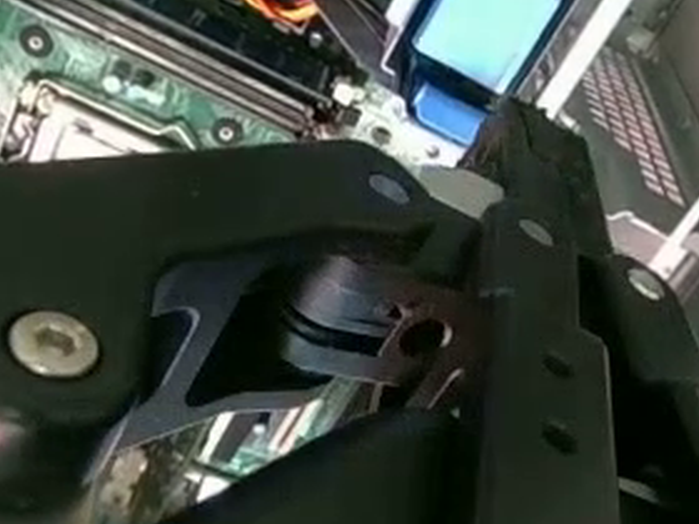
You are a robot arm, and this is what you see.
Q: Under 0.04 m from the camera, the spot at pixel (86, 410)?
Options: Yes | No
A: No
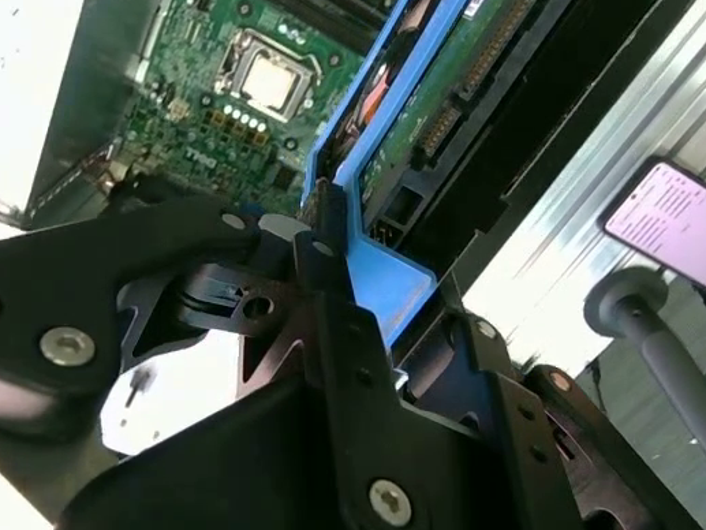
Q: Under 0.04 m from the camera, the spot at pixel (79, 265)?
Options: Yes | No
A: No
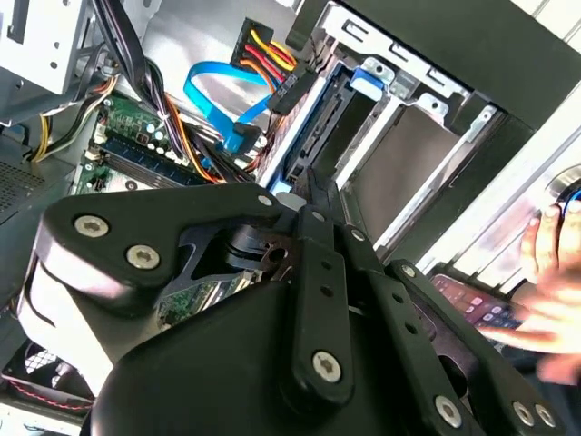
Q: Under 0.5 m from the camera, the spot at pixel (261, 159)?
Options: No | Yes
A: Yes
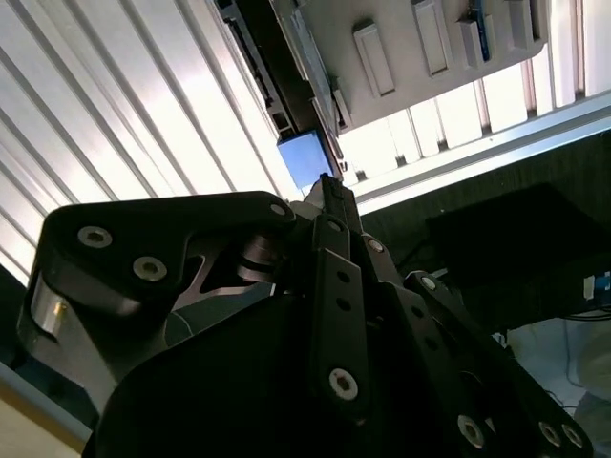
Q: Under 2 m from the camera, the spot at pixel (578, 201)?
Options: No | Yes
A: Yes
